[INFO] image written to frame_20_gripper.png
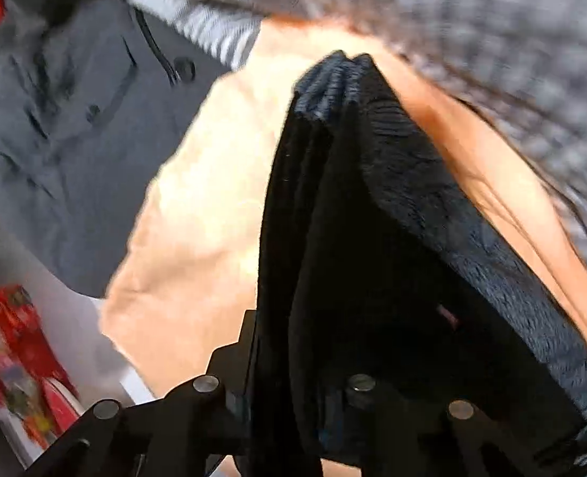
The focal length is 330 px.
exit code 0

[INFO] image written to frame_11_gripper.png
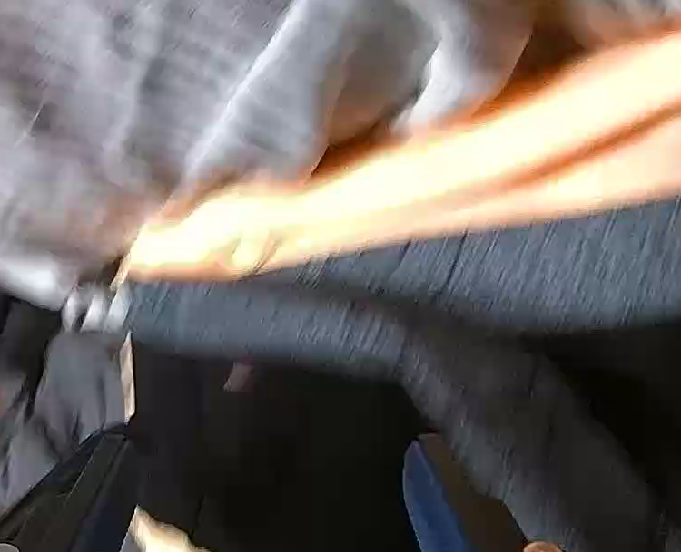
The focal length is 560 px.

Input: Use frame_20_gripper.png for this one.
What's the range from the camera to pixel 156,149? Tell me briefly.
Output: Close to 27.7cm.
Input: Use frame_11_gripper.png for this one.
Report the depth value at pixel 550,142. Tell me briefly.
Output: Somewhere near 15.5cm.
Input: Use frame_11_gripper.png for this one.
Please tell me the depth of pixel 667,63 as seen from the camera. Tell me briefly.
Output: Estimated at 12.0cm.
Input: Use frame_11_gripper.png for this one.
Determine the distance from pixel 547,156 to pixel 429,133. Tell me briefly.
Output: About 4.2cm, straight-line.
